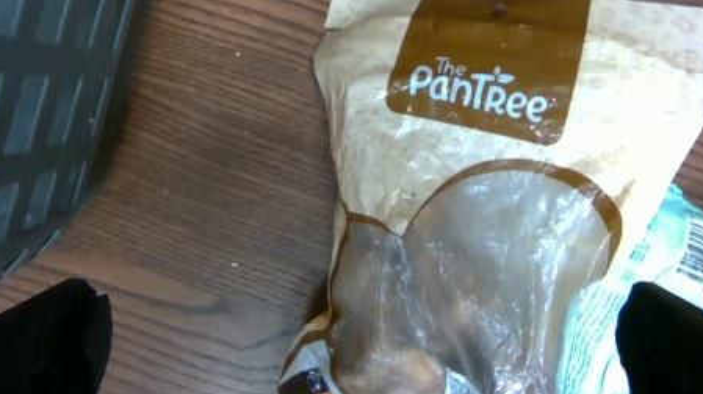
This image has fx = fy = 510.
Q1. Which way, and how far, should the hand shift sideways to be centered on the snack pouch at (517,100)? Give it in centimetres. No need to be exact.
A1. right: 7 cm

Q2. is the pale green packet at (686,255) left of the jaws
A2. no

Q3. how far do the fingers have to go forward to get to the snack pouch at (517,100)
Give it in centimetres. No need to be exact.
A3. 11 cm

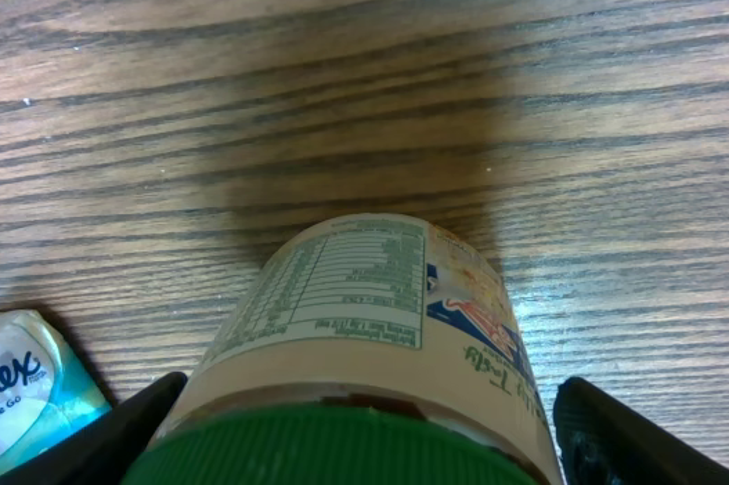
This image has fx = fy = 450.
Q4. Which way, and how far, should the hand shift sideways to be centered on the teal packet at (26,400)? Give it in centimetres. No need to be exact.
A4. left: 9 cm

